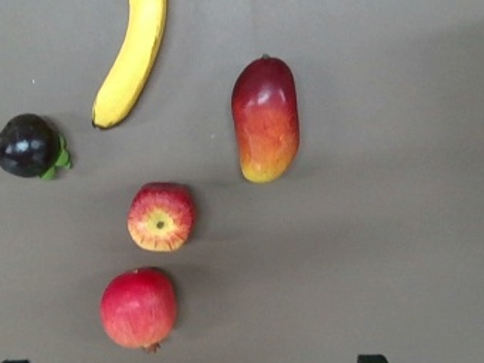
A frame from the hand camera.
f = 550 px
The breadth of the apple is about six centimetres.
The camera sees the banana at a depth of fifty-one centimetres.
